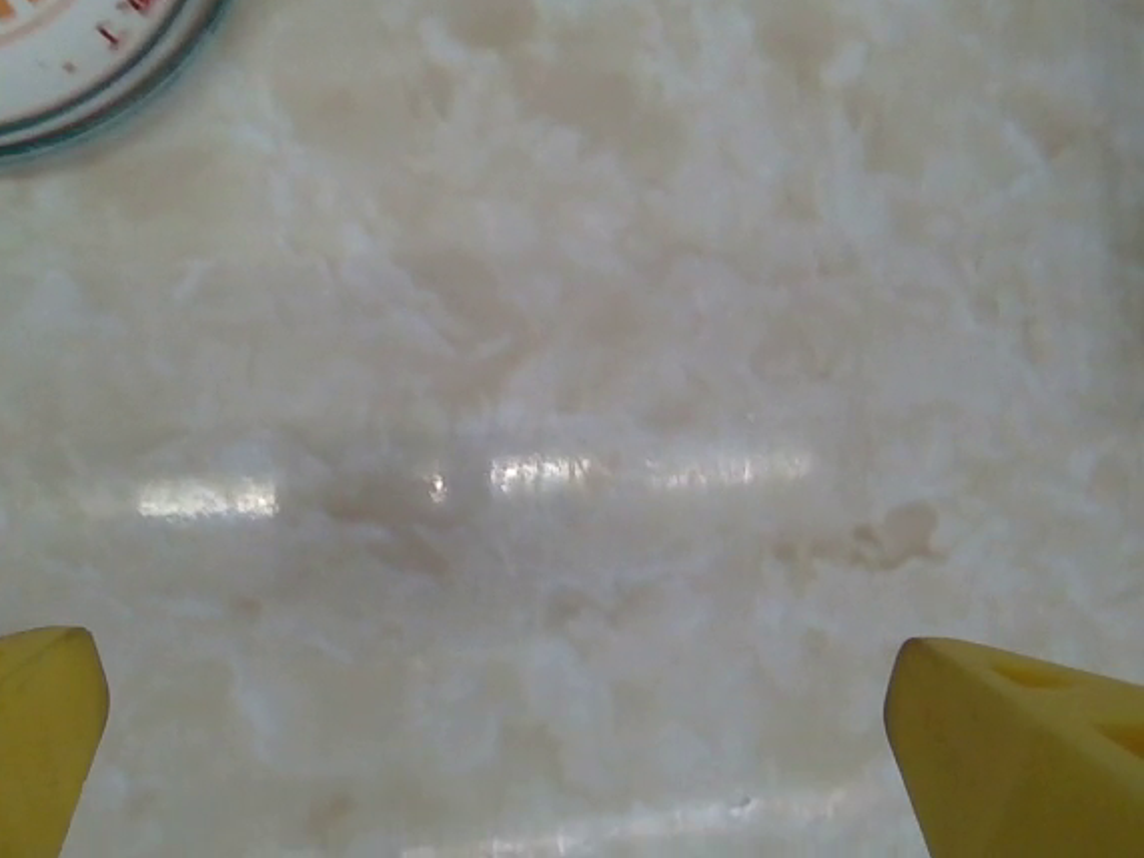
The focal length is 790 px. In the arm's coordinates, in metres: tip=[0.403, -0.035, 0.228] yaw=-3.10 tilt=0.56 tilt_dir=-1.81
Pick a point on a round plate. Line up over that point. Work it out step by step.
Round plate: at (55, 9)
Where the gripper would land: (397, 518)
Error right in the picture ≈ -0.121 m
Error up in the picture ≈ 0.173 m
Picture right, in the arm's axes = (cos(yaw), sin(yaw)) = (cos(-3.10), sin(-3.10)) = (-0.999, -0.042)
Picture up, in the arm's axes = (-sin(yaw), cos(yaw)) = (0.042, -0.999)
Move = error right * picture right + error up * picture up = -0.121 * (-0.999, -0.042) + 0.173 * (0.042, -0.999) = (0.128, -0.168) m
Target = tip + move = (0.403, -0.035) + (0.128, -0.168) = (0.531, -0.203) m
Distance to move = sqrt(0.128^2 + (-0.168)^2) = 0.211 m
Already lined up (within 0.02 m)? 0.211 >= 0.02, so no
